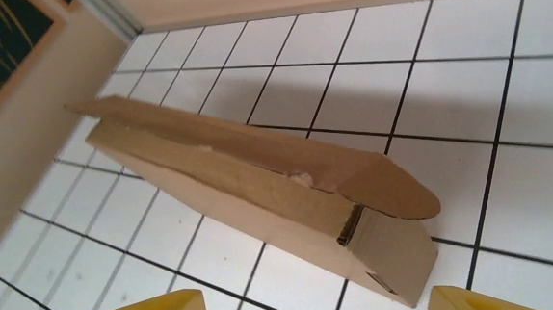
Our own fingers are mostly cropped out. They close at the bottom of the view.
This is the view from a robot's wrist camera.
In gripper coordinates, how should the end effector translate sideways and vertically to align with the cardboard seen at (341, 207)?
Right: 1.5 cm, down: 3.2 cm.
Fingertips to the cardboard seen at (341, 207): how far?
10.2 cm.
